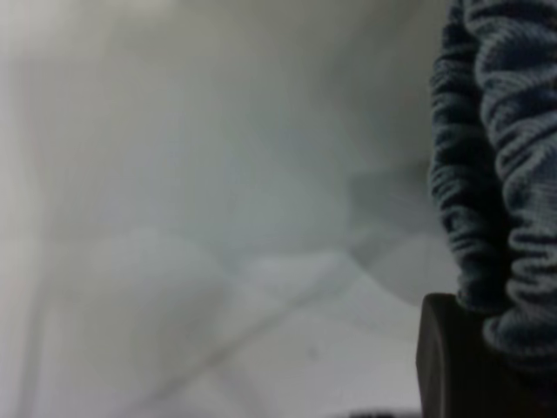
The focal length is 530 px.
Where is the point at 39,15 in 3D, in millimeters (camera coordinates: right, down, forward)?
(-63, -52, 140)

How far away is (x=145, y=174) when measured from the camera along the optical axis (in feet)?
0.54

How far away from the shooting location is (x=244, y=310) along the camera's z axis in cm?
19.9

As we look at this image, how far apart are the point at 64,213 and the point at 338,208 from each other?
8.8cm

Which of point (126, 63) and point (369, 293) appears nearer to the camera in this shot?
point (126, 63)

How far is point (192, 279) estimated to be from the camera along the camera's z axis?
18.8 cm

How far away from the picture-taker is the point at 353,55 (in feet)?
0.52

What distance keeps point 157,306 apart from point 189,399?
0.05 meters

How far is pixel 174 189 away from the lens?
0.17 m

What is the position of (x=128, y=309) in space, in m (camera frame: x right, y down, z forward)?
(-0.055, 0.034, 0.190)

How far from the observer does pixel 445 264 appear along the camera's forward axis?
201 millimetres

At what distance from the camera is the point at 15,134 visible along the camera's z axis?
153mm

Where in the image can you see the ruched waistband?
(505, 157)

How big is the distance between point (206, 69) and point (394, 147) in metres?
0.07

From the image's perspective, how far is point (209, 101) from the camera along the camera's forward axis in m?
0.16

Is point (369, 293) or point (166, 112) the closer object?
point (166, 112)

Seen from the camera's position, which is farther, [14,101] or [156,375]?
[156,375]

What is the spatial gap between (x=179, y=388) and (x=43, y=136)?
0.11 meters
